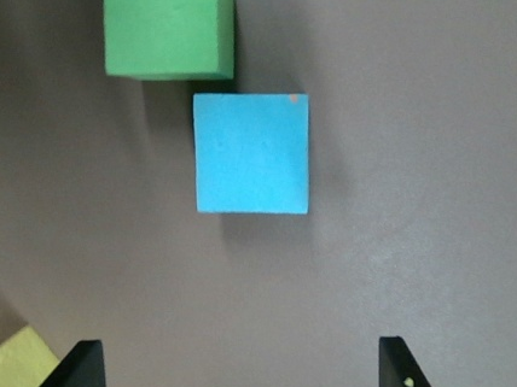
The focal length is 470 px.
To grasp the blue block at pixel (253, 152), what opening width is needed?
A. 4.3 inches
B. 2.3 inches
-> B
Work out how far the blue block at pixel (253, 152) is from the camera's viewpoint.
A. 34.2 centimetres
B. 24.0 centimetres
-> B
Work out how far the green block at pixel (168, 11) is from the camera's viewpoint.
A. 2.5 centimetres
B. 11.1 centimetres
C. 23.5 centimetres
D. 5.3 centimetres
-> C
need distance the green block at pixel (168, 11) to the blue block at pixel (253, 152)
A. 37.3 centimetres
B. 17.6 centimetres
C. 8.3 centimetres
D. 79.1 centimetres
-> C
